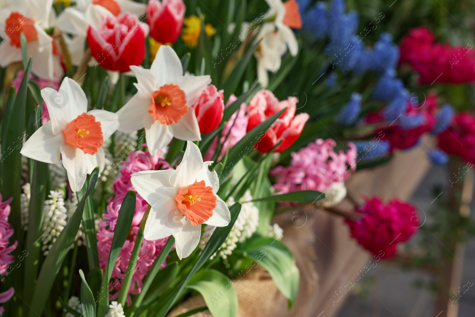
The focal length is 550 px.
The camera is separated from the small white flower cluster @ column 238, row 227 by 0.454m.
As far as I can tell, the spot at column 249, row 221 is 0.471m from the camera.
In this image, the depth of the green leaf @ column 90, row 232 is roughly 0.403m.
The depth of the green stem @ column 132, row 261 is 0.388m.
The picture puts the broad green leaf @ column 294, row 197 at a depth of 0.438m.
